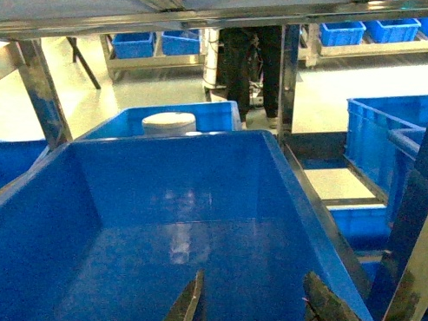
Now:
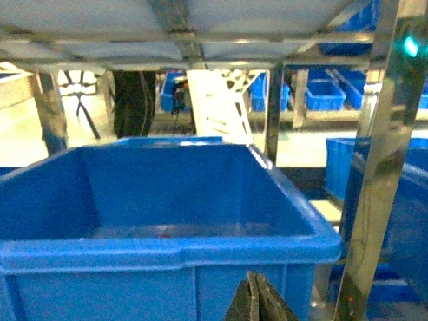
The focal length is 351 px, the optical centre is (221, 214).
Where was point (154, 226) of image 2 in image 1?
[162, 226]
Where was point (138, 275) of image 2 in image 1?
out of view
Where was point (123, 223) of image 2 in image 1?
[129, 221]
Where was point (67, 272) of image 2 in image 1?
out of view
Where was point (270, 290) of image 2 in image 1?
on the gripper
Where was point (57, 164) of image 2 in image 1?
[47, 174]
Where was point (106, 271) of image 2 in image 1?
out of view
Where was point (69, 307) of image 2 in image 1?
out of view
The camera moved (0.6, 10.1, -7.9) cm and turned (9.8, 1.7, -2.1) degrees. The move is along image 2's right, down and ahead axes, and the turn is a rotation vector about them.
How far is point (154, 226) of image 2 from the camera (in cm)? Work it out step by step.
Match in image 1: (162, 226)
Lens distortion: small
With the camera's turn undone = (162, 226) rotated by (-9.8, -1.7, 2.1) degrees = (148, 285)
Parallax in y = 285 - 226 = 59 px
Pixels from centre = 285 - 214 = 71 px
Depth = (focal length * move down - pixels from centre * move ahead) / parallax = (351 * 10.1 - 71 * (-7.9)) / 59 = (3545.1 - (-560.9)) / 59 = 4106 / 59 = 69.6 cm
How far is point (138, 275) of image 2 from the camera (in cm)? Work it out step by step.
Match in image 1: out of view, so can't triangulate
Depth by eye ~ 24.4 cm
